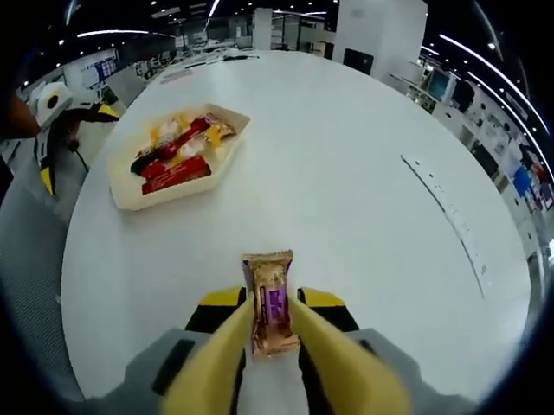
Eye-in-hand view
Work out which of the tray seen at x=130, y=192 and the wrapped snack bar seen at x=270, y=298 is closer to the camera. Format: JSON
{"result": "wrapped snack bar"}
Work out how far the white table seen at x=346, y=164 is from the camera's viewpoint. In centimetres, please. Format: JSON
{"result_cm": 22.7}
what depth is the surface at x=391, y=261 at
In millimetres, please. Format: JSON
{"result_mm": 150}
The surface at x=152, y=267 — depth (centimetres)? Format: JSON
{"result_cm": 13.8}
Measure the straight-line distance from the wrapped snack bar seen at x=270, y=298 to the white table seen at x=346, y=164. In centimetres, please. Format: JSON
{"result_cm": 19.4}
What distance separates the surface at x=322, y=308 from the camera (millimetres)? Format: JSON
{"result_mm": 81}
